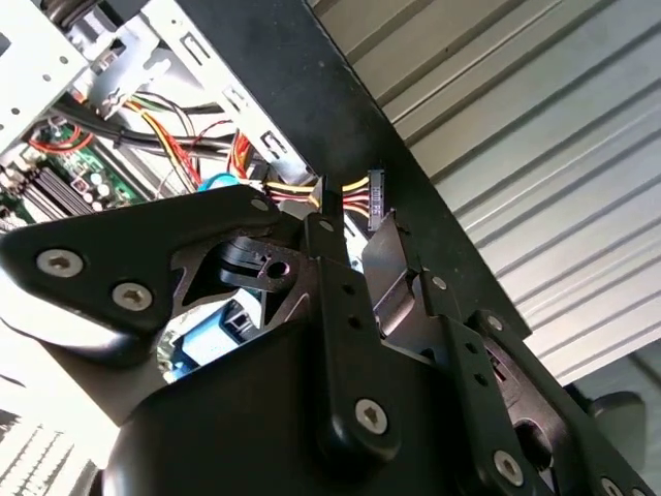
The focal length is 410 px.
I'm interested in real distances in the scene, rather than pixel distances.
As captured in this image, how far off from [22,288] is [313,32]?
12.2cm

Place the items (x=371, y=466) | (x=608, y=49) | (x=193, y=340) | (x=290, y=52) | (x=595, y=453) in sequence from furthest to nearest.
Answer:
(x=608, y=49), (x=193, y=340), (x=290, y=52), (x=595, y=453), (x=371, y=466)

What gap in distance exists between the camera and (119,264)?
73mm

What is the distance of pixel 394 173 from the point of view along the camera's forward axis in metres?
0.165

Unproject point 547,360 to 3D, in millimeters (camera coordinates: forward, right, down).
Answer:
(439, 237, 124)

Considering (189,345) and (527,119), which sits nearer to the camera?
(189,345)

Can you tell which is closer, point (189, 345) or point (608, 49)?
point (189, 345)

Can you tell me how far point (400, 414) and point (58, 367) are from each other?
5.7 cm

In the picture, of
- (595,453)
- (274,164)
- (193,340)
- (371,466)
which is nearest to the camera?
(371,466)

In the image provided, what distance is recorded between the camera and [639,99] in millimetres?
326

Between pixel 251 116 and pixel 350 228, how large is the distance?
6.2 cm

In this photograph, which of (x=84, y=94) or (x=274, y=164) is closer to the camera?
(x=274, y=164)

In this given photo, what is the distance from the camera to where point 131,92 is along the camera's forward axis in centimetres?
25.5

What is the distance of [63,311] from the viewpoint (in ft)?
0.204

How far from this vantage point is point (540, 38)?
0.999 ft

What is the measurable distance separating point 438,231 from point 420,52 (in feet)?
0.630

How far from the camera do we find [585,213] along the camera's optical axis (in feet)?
1.208

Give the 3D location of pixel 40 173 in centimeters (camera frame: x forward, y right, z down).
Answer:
(31.0, -22.1, -5.6)

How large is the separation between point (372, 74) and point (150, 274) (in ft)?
0.922

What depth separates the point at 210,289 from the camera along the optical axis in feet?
0.370

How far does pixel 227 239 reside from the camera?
10.3cm

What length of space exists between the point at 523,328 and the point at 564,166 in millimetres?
212

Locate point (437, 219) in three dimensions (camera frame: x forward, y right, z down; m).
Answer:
(0.174, 0.046, -0.011)
